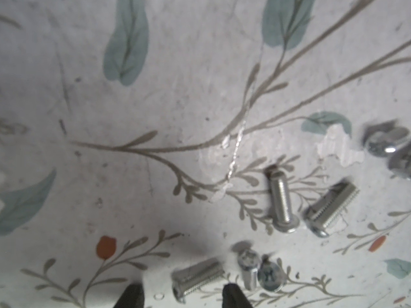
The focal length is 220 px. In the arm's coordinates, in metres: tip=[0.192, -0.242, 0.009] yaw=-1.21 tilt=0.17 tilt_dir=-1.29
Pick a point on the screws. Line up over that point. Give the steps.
Screws: at (198, 278)
Where the gripper would land: (186, 289)
Gap right in the image ≈ 0.005 m
Gap up in the image ≈ 0.005 m
Image right, in the arm's axes = (cos(yaw), sin(yaw)) = (cos(-1.21), sin(-1.21)) = (0.353, -0.936)
Image up, in the arm's axes = (-sin(yaw), cos(yaw)) = (0.936, 0.353)
Move = gap right × image right + gap up × image up = 0.005 × (0.353, -0.936) + 0.005 × (0.936, 0.353) = (0.006, -0.003) m
Target = tip + move = (0.192, -0.242) + (0.006, -0.003) = (0.198, -0.245) m
Length of the move = √(0.006² + (-0.003)²) = 0.007 m
Lined up to begin with (within 0.02 m)? 0.007 < 0.02, so yes
